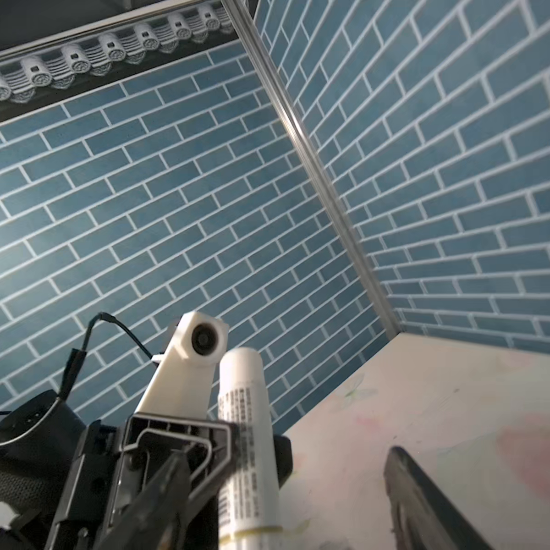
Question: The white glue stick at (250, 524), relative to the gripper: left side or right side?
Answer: Pretty sure it's left.

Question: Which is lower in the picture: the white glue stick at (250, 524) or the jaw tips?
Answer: In the picture, the white glue stick at (250, 524) appears lower than the jaw tips.

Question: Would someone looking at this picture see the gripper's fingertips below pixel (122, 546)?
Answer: No.

